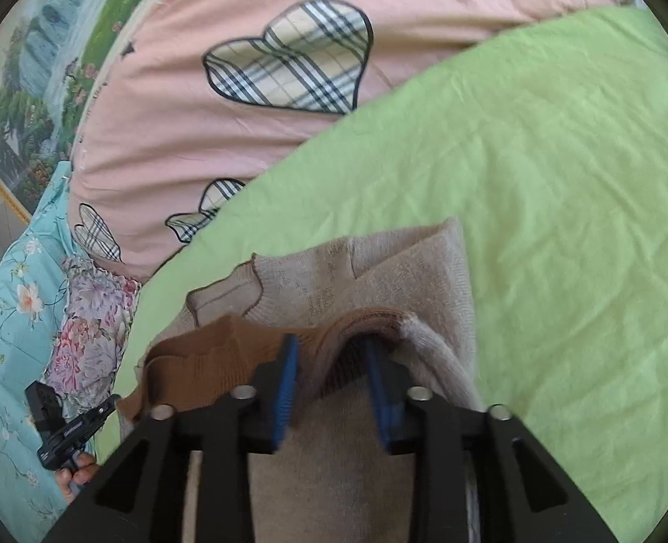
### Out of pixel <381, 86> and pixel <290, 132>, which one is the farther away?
pixel <290, 132>

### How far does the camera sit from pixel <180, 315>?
around 0.331 m

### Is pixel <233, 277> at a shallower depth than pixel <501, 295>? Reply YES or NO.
NO

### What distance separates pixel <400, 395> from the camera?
around 0.079 m

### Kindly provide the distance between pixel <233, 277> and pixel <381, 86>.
around 0.289 m

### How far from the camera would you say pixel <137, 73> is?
around 0.236 m

